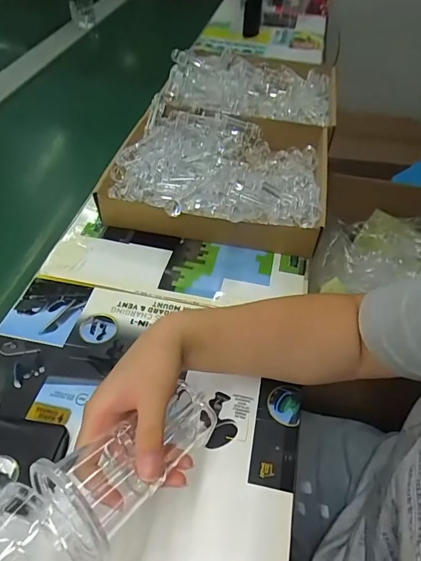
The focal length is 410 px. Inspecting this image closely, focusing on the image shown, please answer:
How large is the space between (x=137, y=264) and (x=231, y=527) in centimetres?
32.1

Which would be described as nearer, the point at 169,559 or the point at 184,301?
the point at 169,559

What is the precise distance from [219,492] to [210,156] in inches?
17.48

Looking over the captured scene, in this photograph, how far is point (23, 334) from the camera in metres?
0.45

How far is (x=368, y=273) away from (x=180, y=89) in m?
0.51

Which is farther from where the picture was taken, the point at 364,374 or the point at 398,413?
the point at 398,413

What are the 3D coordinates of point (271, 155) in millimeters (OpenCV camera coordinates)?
(103, -213, 690)

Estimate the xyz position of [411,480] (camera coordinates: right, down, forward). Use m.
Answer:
(0.154, 0.153, 0.310)

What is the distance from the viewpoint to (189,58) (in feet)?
2.69

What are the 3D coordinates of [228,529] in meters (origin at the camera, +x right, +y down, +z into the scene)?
(0.015, 0.207, 0.336)

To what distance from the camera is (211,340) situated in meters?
0.36

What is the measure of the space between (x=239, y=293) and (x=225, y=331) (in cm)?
14.2

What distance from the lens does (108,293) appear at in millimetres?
497

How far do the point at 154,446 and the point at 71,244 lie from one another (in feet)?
1.18

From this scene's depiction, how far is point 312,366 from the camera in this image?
0.40 metres

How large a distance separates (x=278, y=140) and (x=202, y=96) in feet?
0.56

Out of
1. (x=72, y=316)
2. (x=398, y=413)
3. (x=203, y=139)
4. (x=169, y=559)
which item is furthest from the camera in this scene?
(x=203, y=139)

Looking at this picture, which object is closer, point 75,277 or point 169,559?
point 169,559

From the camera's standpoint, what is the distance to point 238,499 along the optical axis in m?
0.35

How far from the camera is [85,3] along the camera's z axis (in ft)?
3.80

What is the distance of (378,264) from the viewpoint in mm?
812

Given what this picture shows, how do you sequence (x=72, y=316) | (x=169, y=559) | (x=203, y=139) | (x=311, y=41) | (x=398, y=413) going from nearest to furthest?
(x=169, y=559) → (x=72, y=316) → (x=398, y=413) → (x=203, y=139) → (x=311, y=41)

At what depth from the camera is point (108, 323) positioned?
0.47m
